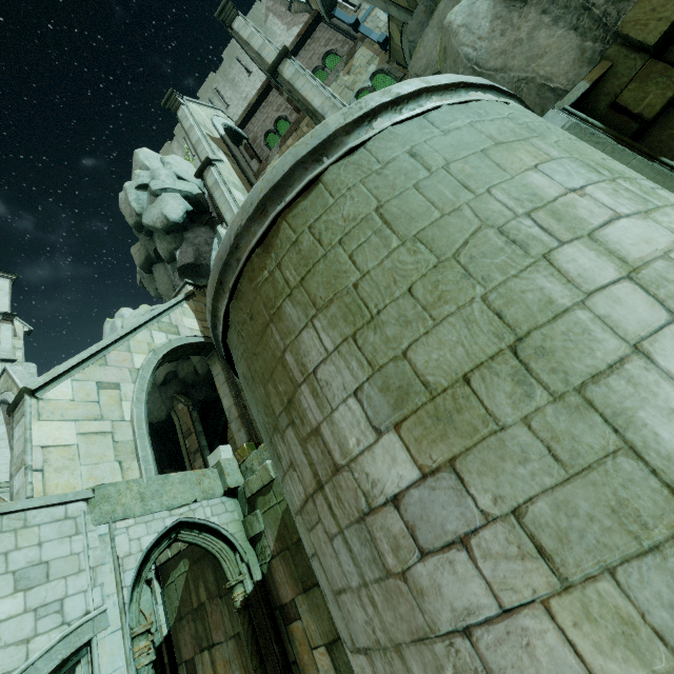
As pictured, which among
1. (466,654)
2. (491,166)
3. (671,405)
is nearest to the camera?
(671,405)

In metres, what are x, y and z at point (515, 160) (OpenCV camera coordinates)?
(1.47, -1.45, 2.78)

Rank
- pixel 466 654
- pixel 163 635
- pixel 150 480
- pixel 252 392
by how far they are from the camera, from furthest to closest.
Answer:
pixel 163 635
pixel 150 480
pixel 252 392
pixel 466 654

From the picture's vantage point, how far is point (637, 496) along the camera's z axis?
1.65 m

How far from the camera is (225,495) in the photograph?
850 centimetres

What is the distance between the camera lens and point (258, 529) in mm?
8031

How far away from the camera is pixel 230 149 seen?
15.4 meters

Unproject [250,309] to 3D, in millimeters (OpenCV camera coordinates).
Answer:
(-938, -301, 3639)

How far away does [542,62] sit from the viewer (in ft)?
16.5

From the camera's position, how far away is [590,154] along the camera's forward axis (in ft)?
10.0

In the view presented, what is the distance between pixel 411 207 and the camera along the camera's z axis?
2.74 meters

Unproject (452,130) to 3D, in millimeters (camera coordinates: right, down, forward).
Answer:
(1049, -1883, 3066)

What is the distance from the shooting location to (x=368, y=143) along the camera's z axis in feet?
10.5

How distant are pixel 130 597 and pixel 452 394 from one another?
7.11 metres

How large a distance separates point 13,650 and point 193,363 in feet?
86.9

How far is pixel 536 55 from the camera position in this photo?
5.11 m

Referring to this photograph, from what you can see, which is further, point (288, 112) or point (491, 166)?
point (288, 112)

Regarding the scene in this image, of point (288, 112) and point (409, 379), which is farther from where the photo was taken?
point (288, 112)

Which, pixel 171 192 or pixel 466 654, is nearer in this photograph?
pixel 466 654

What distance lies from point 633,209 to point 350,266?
2.13 m

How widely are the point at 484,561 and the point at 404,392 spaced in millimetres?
1043

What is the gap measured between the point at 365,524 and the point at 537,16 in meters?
7.43

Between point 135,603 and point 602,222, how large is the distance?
8.61 metres
